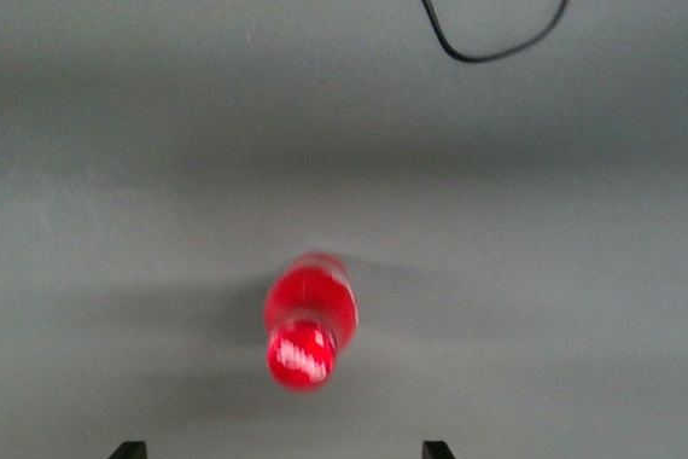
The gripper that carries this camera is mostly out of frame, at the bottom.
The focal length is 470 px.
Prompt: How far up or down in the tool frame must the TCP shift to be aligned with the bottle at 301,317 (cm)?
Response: up 3.8

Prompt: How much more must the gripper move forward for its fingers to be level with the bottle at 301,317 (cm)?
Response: 3.7

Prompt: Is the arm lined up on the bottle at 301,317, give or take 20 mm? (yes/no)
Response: No

